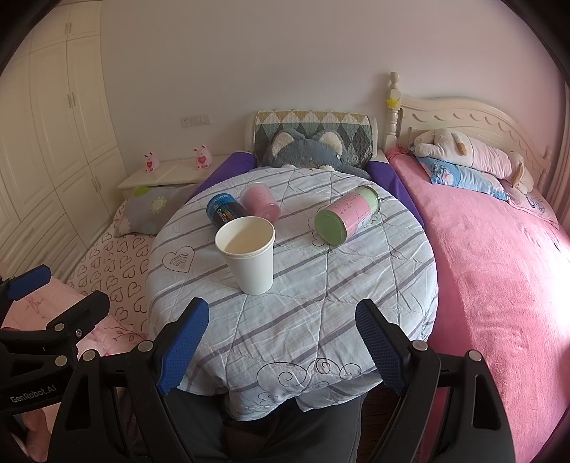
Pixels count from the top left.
Distance from the white cup at pixel (x=251, y=258) to the bench at pixel (x=356, y=285)? Round it. Write numbers in words. -> Sixteen centimetres
Is the bench at pixel (x=356, y=285) located more distant from the camera compared to the white cup at pixel (x=251, y=258)? Yes or no? -> Yes
Estimate the distance that separates point (x=273, y=312) and point (x=231, y=84). Round it. Write numbers in words. -> One hundred forty-four centimetres
Of point (x=209, y=137) and point (x=273, y=312), which lies nearer to the camera? -> Point (x=273, y=312)
Report the depth value at point (x=408, y=134). Round it. Write numbers in words. -> One hundred seven centimetres
i need the depth for point (x=365, y=94)
Round it. Write numbers in words. -> One hundred two centimetres
